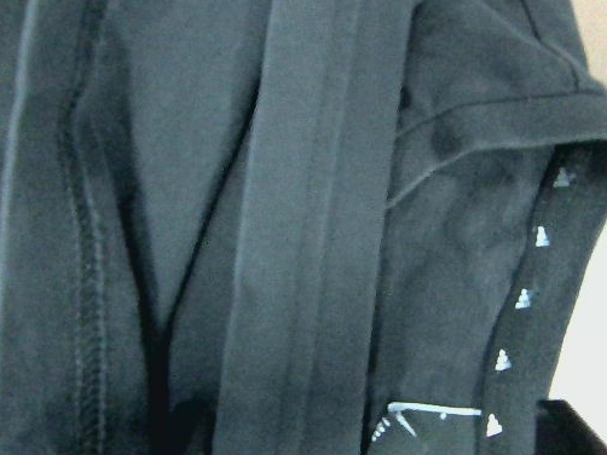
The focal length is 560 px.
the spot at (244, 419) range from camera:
14 cm
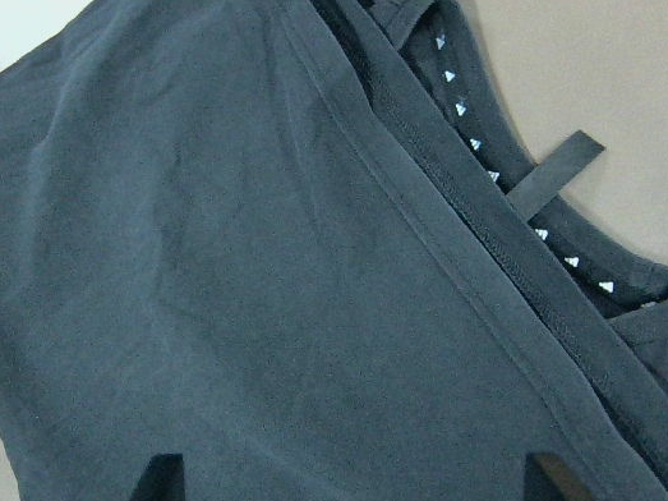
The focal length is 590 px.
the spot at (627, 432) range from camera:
27 cm
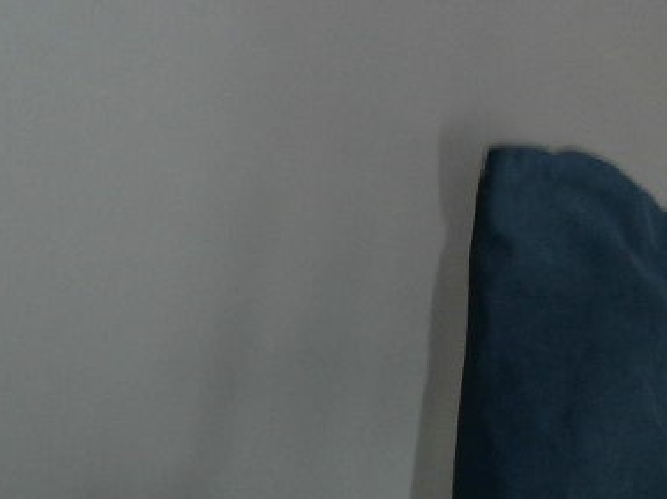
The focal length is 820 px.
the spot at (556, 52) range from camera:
37 cm
